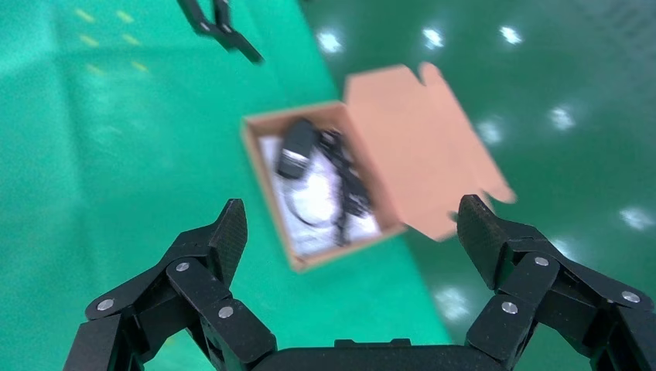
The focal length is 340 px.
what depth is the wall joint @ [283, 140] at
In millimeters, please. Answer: not in the image
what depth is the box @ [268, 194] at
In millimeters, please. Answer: 518 mm
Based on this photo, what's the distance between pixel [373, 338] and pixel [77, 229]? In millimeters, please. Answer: 420 mm
